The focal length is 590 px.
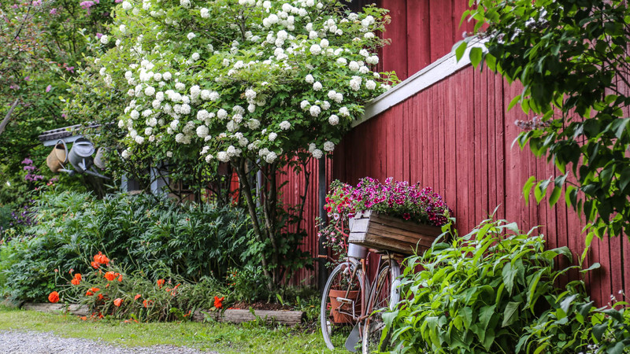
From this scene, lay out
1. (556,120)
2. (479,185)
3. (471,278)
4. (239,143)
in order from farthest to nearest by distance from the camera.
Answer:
(239,143)
(479,185)
(471,278)
(556,120)

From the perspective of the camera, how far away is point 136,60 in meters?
7.35

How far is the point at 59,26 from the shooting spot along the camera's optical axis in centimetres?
1398

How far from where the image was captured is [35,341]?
527cm

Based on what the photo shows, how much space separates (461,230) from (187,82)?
3352 millimetres

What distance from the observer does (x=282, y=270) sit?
6957 mm

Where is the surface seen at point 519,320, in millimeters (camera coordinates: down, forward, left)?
(715, 2938, -1017)

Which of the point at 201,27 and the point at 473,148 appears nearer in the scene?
the point at 473,148

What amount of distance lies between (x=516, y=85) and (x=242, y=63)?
2.93 meters

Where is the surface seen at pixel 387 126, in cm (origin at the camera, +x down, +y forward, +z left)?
(-46, 532, -65)

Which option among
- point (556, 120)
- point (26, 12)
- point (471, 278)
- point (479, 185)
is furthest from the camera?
point (26, 12)

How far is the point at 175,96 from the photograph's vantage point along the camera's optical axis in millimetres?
5809

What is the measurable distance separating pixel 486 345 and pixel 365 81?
3.53m

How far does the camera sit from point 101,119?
29.7 feet

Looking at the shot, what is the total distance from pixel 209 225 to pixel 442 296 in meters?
4.51

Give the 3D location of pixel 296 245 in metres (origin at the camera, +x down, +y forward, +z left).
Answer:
(0.79, 6.75, 0.21)

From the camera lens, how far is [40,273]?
764cm

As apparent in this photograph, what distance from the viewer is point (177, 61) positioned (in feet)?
20.7

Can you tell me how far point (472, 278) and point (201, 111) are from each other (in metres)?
3.44

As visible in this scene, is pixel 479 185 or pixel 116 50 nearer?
pixel 479 185

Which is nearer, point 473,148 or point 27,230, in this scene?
point 473,148

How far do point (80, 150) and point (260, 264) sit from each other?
15.4 feet

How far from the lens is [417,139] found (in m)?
4.72
